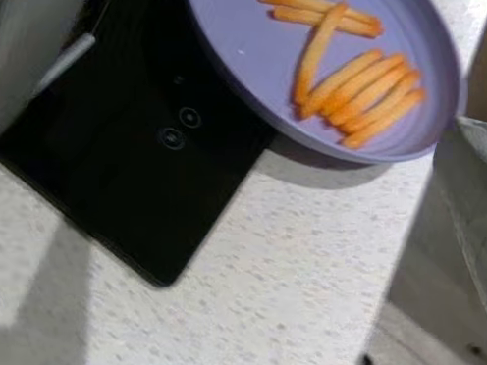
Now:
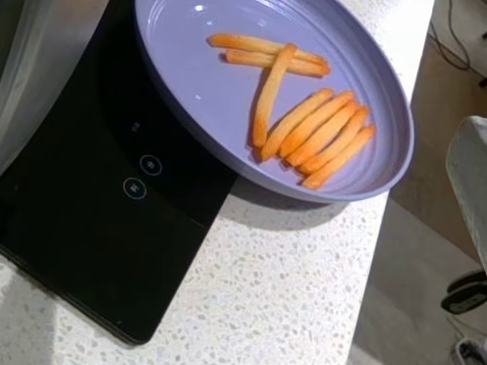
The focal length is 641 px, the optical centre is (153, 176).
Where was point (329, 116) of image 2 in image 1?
[377, 77]
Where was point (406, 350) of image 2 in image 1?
[462, 327]
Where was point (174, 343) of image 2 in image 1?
[200, 289]
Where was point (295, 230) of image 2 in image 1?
[332, 189]
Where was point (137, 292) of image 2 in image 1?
[167, 238]
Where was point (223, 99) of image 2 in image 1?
[267, 56]
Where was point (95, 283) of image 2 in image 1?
[127, 226]
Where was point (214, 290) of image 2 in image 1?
[244, 242]
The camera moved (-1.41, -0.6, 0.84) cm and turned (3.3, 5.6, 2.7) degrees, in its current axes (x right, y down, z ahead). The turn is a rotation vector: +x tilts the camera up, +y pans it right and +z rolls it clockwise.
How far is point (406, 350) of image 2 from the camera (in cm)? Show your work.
Same point in image 1: (462, 327)
Lens distortion: small
Corrected for the turn = (462, 327) rotated by (-3.3, -5.6, -2.7) degrees = (399, 346)
Parallax in x = 399 - 406 = -7 px, too small to triangulate
Depth by eye ~ 146.1 cm
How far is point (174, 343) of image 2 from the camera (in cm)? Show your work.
Same point in image 1: (200, 289)
Lens distortion: small
Corrected for the turn = (200, 289) rotated by (-3.3, -5.6, -2.7) degrees = (144, 326)
Parallax in x = 144 - 174 = -30 px
Pixels from centre = 144 - 153 = -9 px
Depth = (focal length * move right - pixels from centre * move ahead) / parallax = (641 * (-1.41) - (-9) * 0.84) / (-30) = (-903.81 - (-7.56)) / (-30) = -896.25 / (-30) = 29.9 cm
